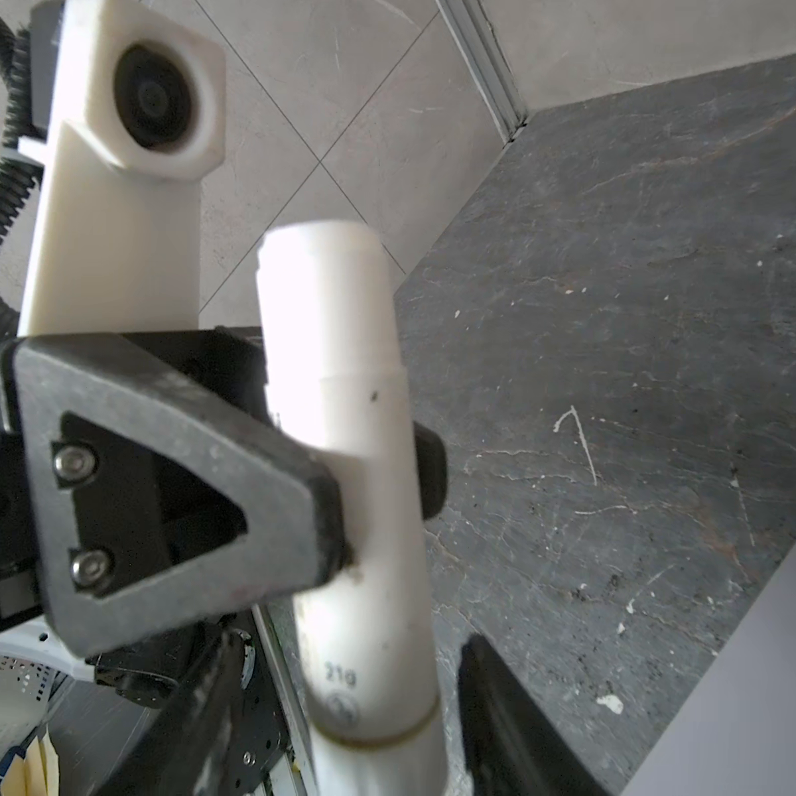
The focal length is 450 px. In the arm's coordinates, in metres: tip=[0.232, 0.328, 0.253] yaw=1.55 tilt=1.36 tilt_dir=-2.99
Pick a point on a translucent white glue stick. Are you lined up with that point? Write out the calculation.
Translucent white glue stick: pixel (335, 371)
Where the gripper would land if it went straight down: (345, 653)
Gap right in the image: about 0.035 m (measured parallel to the ground, though from here the point appears left of the landing spot)
Gap up in the image: about 0.018 m
Image right, in the arm's axes = (cos(yaw), sin(yaw)) = (cos(1.55), sin(1.55)) = (0.021, 1.000)
Image up, in the arm's axes = (-sin(yaw), cos(yaw)) = (-1.000, 0.021)
Move = gap right * image right + gap up * image up = 0.035 * (0.021, 1.000) + 0.018 * (-1.000, 0.021) = (-0.017, 0.035) m
New position = tip + move = (0.232, 0.328) + (-0.017, 0.035) = (0.215, 0.363) m
Distance to move = sqrt((-0.017)^2 + 0.035^2) = 0.039 m
Lined up (within 0.02 m)? 0.039 >= 0.02, so no
